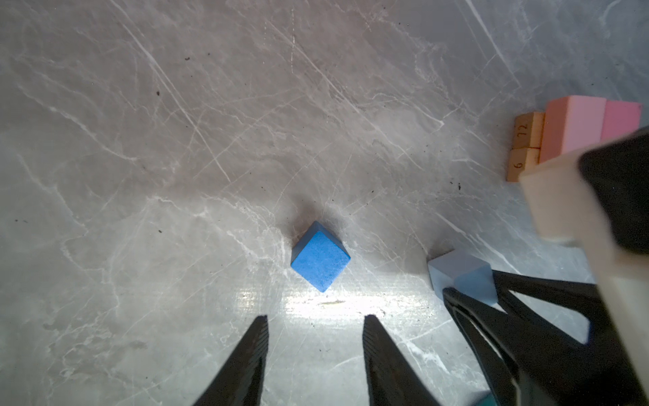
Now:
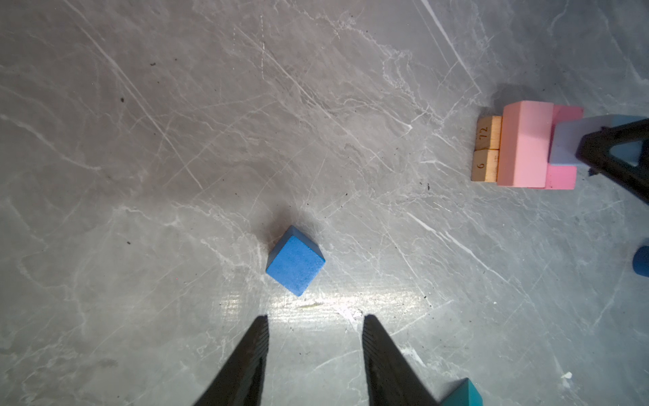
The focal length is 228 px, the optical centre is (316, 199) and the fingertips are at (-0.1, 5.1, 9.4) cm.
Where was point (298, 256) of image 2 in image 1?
[324, 252]
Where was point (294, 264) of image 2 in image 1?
[319, 260]
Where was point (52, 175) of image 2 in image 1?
[93, 164]
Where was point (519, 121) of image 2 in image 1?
[566, 117]
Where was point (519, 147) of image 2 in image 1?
[564, 145]
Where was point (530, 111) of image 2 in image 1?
[579, 107]
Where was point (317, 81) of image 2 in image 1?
[346, 75]
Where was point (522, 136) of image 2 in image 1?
[568, 134]
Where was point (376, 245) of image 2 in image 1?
[402, 244]
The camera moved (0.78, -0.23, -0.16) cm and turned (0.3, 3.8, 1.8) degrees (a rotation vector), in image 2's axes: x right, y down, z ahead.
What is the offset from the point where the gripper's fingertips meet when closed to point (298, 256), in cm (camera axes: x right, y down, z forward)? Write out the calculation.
Same point in image 1: (324, 252)
Lens distortion: small, but non-square pixels can throw off triangulation
Estimated depth: about 15.2 cm
Right of the camera: about -1.2 cm
Down from the camera: about 3.6 cm
From the fingertips = (right, down, depth) - fingertips = (-1.2, 3.6, 15.2) - (-0.1, 5.1, 9.4) = (-1.1, -1.5, 5.8) cm
Would closing now pinch that exact spot? no
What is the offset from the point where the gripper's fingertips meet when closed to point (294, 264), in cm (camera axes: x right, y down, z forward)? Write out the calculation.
Same point in image 1: (319, 260)
Lens distortion: small
Without the rotation = (319, 260) rotated by (-0.3, -3.8, -1.8) degrees = (306, 261)
Shift in x = 306 - 294 = 12 px
Pixels from centre = 306 - 316 = -10 px
Depth = (focal length * move right - pixels from centre * move ahead) / shift = (228 * 0.78 - (-10) * (-0.16)) / 12 = (177.84 - 1.6) / 12 = 176.24 / 12 = 14.7 cm
Right of the camera: about -1.4 cm
Down from the camera: about 4.0 cm
From the fingertips = (right, down, depth) - fingertips = (-1.4, 4.0, 14.7) - (-0.1, 5.1, 9.4) = (-1.3, -1.1, 5.3) cm
Would closing now pinch that exact spot? no
